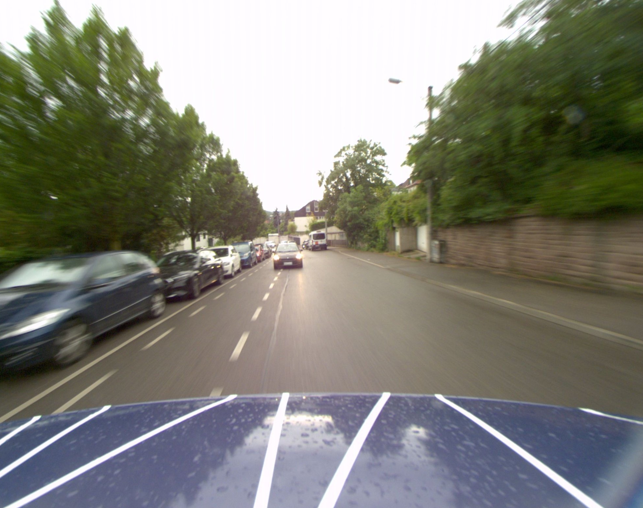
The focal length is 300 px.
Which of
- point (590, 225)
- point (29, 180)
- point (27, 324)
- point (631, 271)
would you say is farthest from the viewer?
point (590, 225)

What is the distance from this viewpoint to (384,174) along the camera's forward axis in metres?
35.1

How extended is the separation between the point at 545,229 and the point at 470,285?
255cm

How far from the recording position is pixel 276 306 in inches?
301

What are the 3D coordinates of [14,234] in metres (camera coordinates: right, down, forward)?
(-12.05, -0.76, 10.26)

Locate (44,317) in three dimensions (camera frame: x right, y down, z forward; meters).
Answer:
(-3.73, 0.86, 3.61)

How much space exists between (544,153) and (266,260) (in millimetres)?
19961

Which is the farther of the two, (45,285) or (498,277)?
(498,277)

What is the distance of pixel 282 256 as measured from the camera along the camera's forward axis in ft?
54.9

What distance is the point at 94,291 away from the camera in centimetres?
429

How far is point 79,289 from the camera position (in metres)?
4.17

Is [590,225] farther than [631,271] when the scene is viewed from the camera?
Yes

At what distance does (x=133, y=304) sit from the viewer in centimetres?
542

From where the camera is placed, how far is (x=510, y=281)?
9.34 metres

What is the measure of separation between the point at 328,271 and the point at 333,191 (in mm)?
23187

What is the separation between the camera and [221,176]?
1528 cm

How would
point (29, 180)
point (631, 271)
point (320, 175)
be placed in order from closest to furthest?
point (29, 180) < point (631, 271) < point (320, 175)

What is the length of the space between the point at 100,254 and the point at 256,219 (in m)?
18.6

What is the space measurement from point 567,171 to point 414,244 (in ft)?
46.1

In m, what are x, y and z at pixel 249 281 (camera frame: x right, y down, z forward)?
(-3.25, 1.20, 12.99)

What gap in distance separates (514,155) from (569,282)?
19.2ft

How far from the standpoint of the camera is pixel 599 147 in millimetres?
12657

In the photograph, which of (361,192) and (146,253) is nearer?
(146,253)
